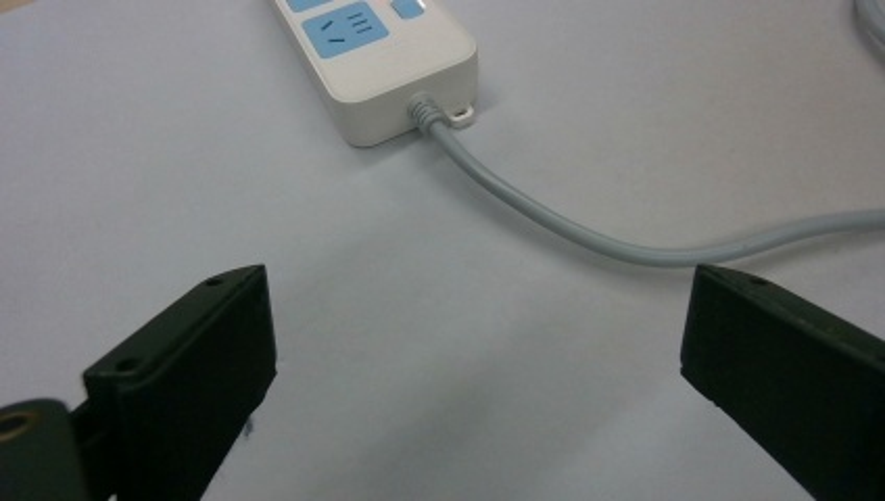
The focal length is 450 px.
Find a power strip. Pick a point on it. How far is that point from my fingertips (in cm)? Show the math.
Where the fingertips would meet: at (481, 280), depth ~ 11.4 cm
Power strip: at (385, 49), depth ~ 20.5 cm
Forward = object depth - fingertip depth = 20.5 - 11.4 = 9.1 cm
Right of the fingertips ~ -3.6 cm
Down from the fingertips ~ -9.9 cm
Straight-line distance = sqrt(forward**2 + right**2 + down**2) = sqrt(9.1**2 + (-3.6)**2 + (-9.9)**2) = 13.9 cm
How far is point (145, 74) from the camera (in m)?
0.254
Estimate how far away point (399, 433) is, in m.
0.150
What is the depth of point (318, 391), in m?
0.159
